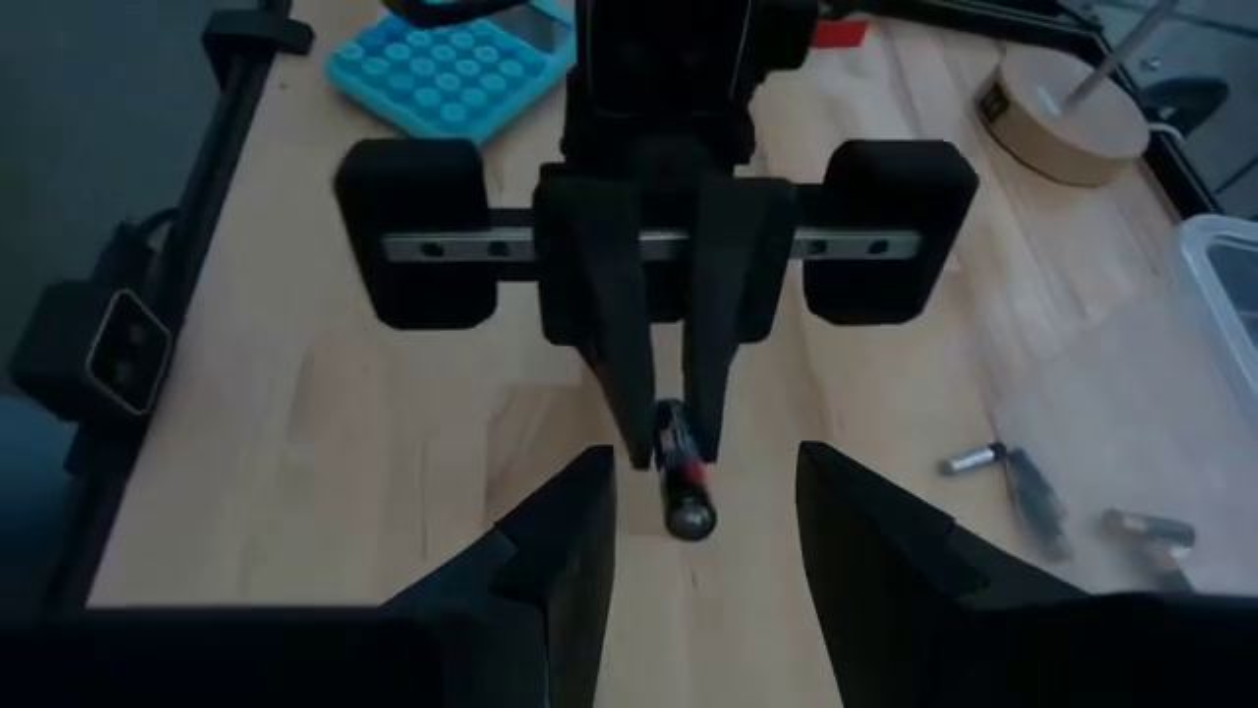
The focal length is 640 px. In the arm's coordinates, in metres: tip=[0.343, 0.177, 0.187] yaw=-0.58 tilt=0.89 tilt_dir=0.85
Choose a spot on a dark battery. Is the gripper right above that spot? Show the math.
Dark battery: pixel (681, 482)
Going straight down, the gripper lands at: (685, 483)
Error right in the picture ~ 0.000 m
Error up in the picture ~ 0.000 m
Picture right, in the arm's axes = (cos(yaw), sin(yaw)) = (cos(-0.58), sin(-0.58)) = (0.836, -0.548)
Picture up, in the arm's axes = (-sin(yaw), cos(yaw)) = (0.548, 0.836)
Move = error right * picture right + error up * picture up = 0.000 * (0.836, -0.548) + 0.000 * (0.548, 0.836) = (0.000, 0.000) m
Goal = tip + move = (0.343, 0.177) + (0.000, 0.000) = (0.343, 0.177) m
Distance to move = sqrt(0.000**2 + 0.000**2) = 0.000 m
Lined up (within 0.02 m)? 0.000 < 0.02, so yes
